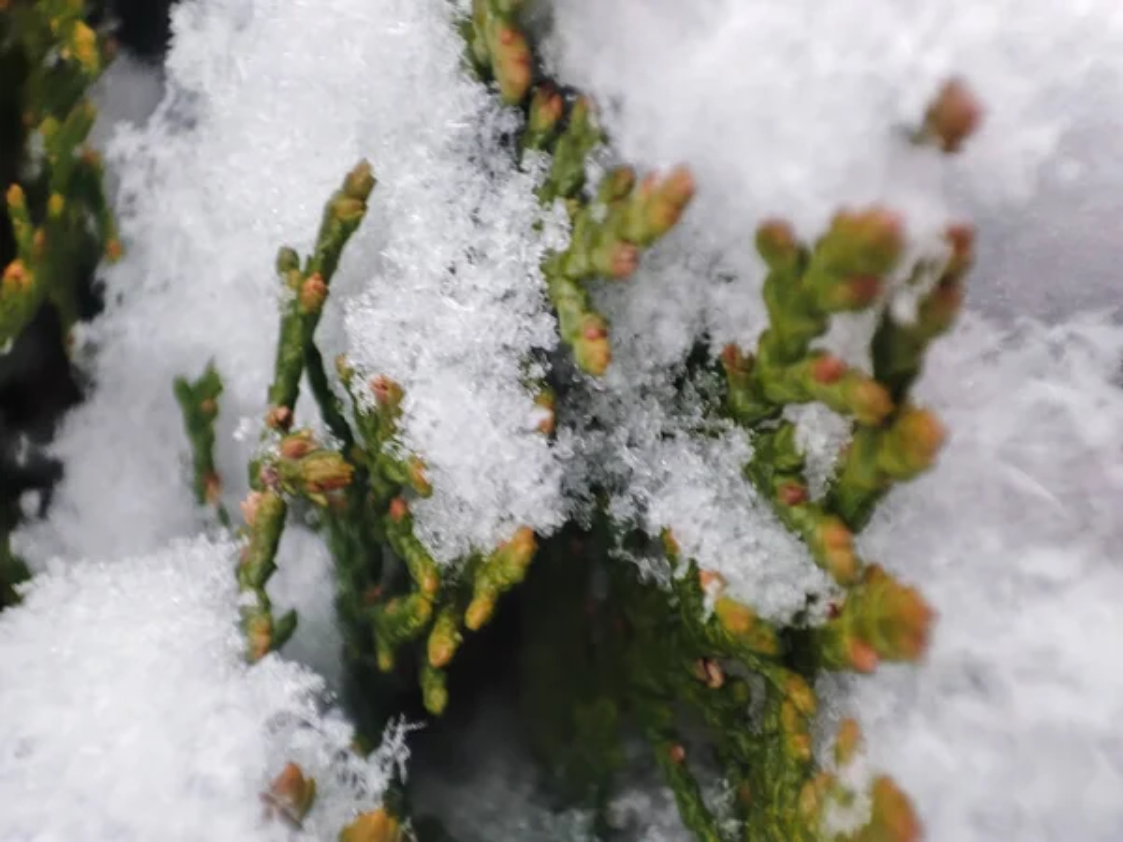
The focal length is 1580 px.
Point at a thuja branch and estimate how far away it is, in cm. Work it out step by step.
Position in the image: (283, 397)
Edge pixels: (253, 659), (358, 165)
Apparent size = √((358 - 253)² + (659 - 165)²) = 505 px
Real size ≈ 2.9 cm
Distance = focal length · real size / apparent size = 1580 · 2.9 / 505 = 9.1 cm
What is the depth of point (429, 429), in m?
0.089
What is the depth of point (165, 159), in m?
0.110
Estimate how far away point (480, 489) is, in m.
0.090
